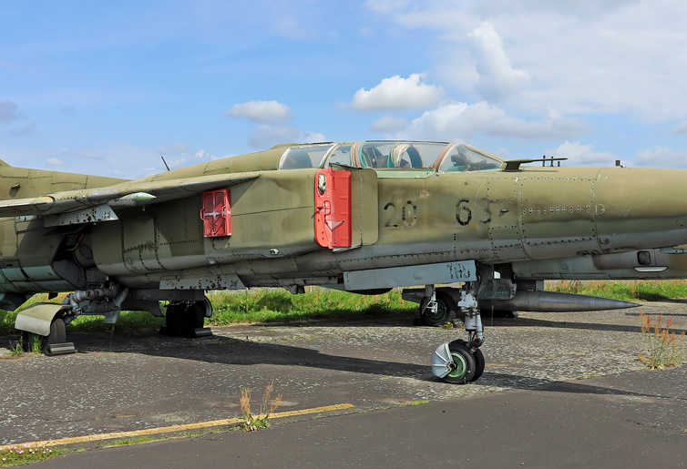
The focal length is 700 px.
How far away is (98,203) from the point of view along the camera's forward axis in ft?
38.2

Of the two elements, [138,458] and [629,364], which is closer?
[138,458]

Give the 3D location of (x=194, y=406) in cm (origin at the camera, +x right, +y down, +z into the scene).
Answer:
(-166, 191, 770)

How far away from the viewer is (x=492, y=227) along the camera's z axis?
862 cm

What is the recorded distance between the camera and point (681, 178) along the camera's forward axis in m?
7.44

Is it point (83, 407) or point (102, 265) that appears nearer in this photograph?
point (83, 407)

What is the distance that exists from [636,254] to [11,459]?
14839 millimetres

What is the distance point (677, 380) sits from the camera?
377 inches

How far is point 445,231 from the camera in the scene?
8975mm

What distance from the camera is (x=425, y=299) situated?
16.7m

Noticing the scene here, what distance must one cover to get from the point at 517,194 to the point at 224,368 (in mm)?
4933

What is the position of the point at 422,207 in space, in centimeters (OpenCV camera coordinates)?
(101, -34, 920)

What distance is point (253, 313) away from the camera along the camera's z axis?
59.7 ft

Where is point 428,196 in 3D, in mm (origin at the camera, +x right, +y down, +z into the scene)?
(1092, -485, 9183)

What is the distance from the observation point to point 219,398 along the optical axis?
8153 mm

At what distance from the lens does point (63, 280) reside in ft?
42.6

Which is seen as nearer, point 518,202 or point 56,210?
point 518,202

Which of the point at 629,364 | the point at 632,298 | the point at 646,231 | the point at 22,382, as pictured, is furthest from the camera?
the point at 632,298

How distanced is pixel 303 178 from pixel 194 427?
4325 mm

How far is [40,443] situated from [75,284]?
24.3 ft

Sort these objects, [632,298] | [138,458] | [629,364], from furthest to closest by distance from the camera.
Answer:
[632,298] > [629,364] > [138,458]

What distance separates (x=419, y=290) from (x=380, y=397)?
9.31 m

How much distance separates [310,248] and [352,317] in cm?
882
